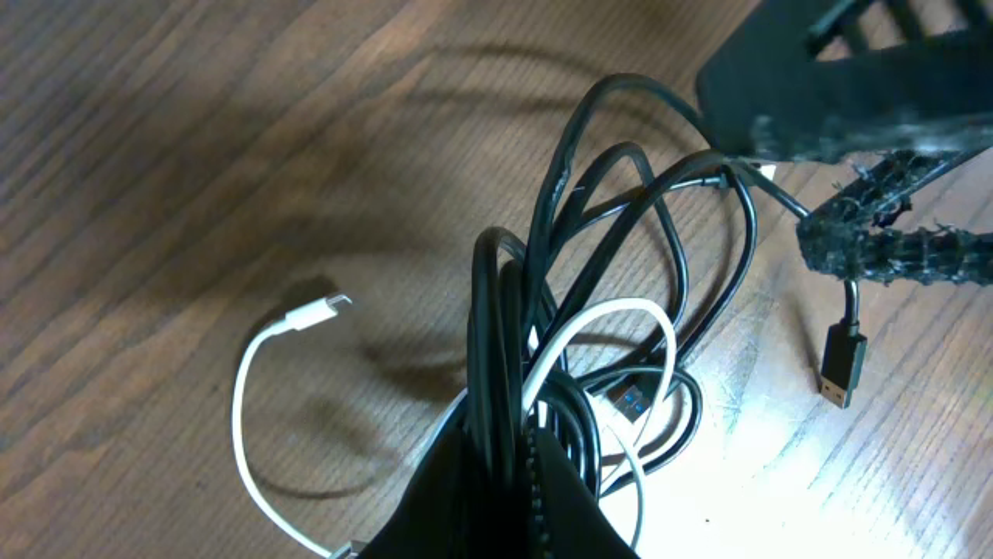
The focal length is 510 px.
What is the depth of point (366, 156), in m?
0.208
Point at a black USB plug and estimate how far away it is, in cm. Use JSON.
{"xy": [846, 342], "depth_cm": 23.4}
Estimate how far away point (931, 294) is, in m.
0.251
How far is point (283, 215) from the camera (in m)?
0.203
